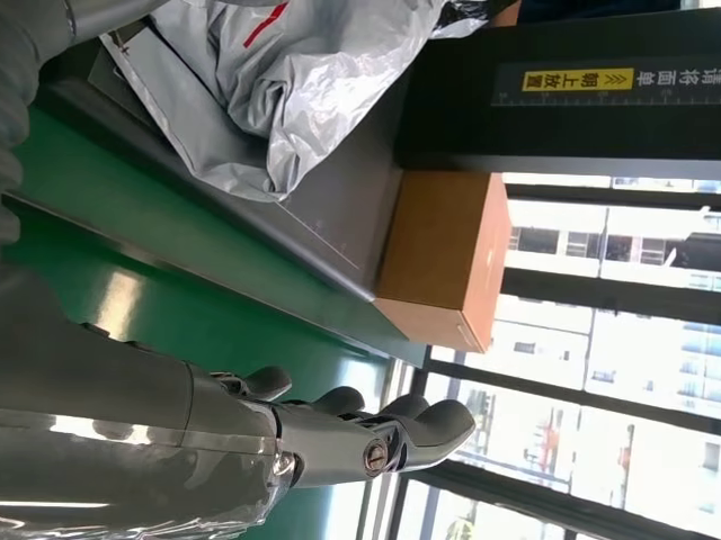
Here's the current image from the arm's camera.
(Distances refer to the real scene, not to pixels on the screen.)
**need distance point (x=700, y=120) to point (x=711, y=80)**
3.7 cm.

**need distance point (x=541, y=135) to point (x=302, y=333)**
30.7 cm.

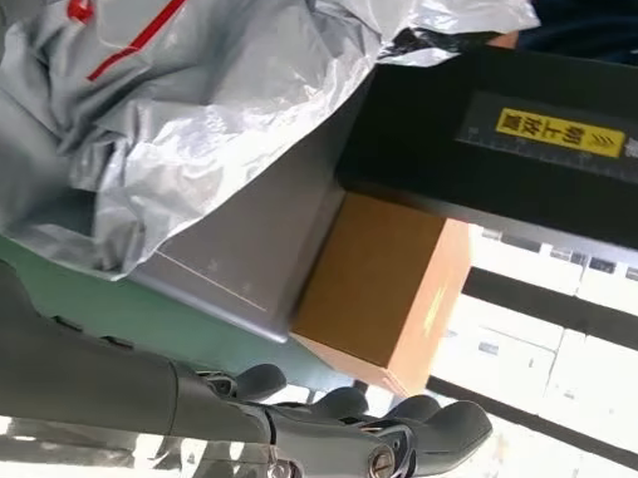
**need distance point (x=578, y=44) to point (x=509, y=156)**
78.1 cm.

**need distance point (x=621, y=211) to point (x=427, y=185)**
14.6 cm.

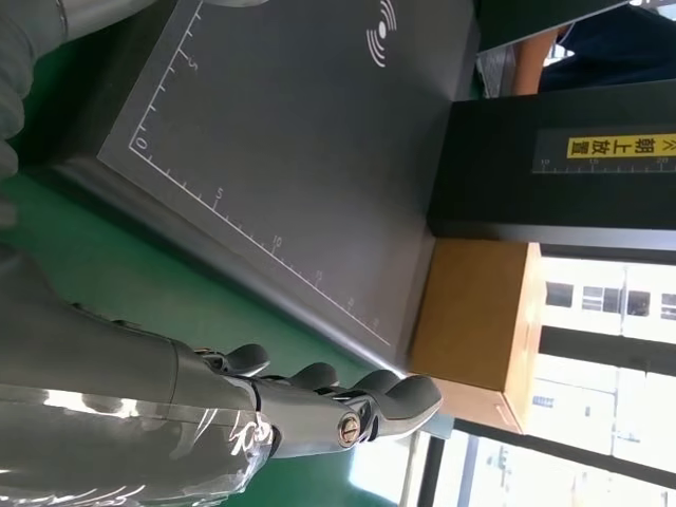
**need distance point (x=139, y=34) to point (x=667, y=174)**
40.3 cm.

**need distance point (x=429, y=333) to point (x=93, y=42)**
39.0 cm.

